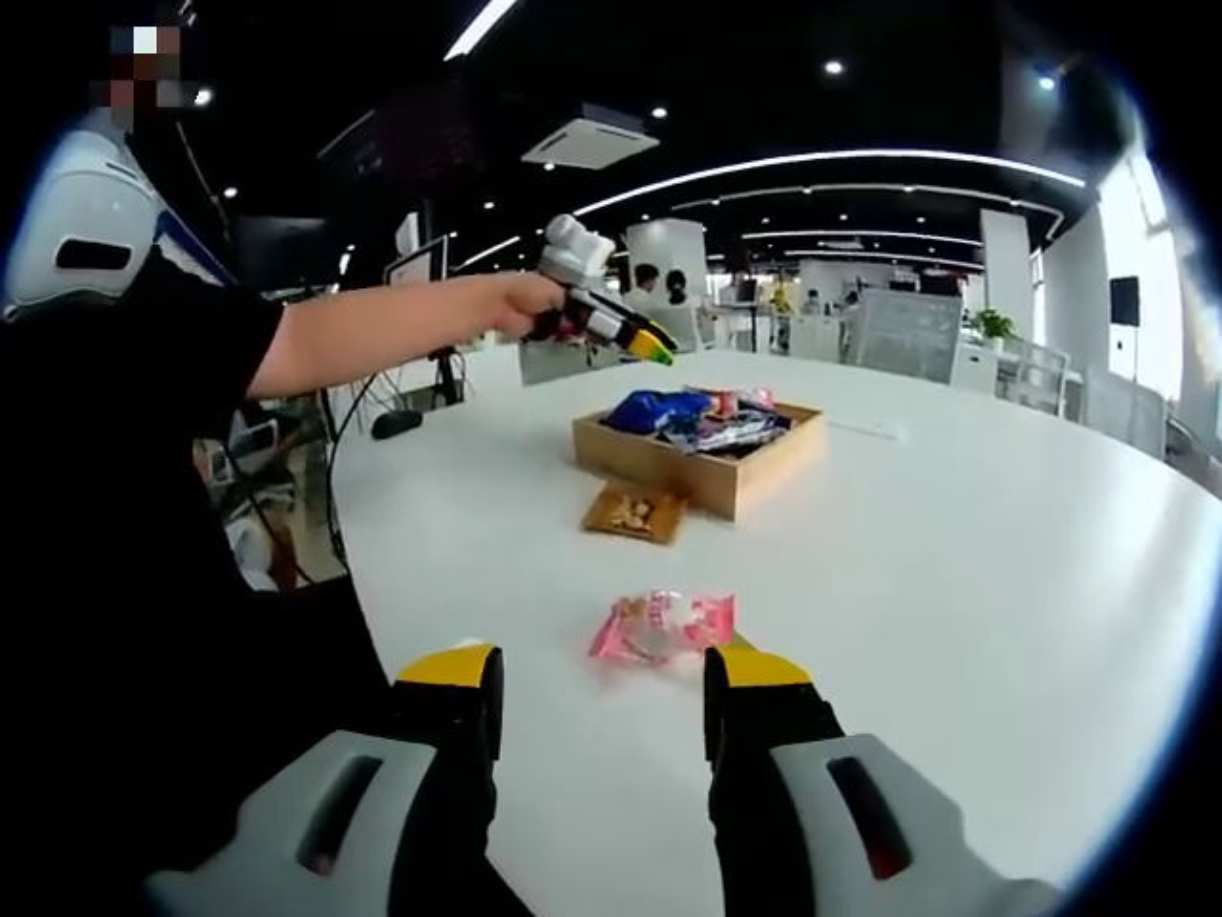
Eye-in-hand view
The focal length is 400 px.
### Moving at the same steady speed straight from the camera, which could the gripper reach first, the pink candy packet at column 655, row 625 or the brown nut packet at column 625, row 511? Format: JSON
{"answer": "the pink candy packet"}

### Suppose you list the objects from nearest to farthest relative to the camera. Is the brown nut packet at column 625, row 511 listed earlier than the pink candy packet at column 655, row 625? Format: JSON
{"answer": "no"}

